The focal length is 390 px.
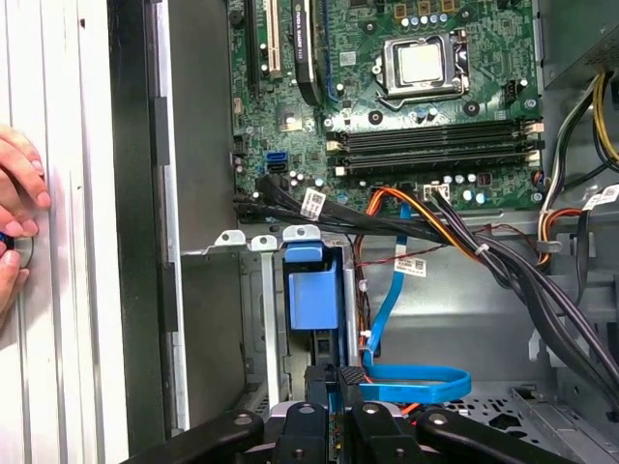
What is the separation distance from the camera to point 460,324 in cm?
32.0

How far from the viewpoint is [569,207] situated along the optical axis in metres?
0.296

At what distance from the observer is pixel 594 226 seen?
0.231 meters

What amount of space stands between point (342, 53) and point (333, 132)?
0.246ft

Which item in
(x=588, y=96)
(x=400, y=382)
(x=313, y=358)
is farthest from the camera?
(x=588, y=96)

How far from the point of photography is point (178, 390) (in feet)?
0.576

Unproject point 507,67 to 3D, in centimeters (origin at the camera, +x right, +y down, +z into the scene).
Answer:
(15.7, -13.5, 29.9)

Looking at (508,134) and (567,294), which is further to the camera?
(508,134)

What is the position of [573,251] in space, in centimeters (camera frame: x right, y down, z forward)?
(17.7, 0.9, 25.4)

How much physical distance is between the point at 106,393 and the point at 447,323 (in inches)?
12.79

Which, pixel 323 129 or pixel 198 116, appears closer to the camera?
pixel 198 116

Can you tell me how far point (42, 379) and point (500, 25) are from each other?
0.525 metres

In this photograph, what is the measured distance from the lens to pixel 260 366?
1.092ft

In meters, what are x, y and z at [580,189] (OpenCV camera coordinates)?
(0.214, -0.037, 0.297)

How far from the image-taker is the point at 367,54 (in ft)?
1.035

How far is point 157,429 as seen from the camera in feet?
0.558

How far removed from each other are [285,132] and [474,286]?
20.4 centimetres

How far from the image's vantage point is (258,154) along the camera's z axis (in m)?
0.328

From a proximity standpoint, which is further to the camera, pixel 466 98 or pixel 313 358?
pixel 466 98

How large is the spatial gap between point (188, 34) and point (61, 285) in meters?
0.280

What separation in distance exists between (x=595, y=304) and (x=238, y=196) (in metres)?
0.291

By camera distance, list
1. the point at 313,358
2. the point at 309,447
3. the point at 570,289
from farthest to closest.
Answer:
1. the point at 570,289
2. the point at 313,358
3. the point at 309,447

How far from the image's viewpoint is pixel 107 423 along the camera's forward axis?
36.7 centimetres
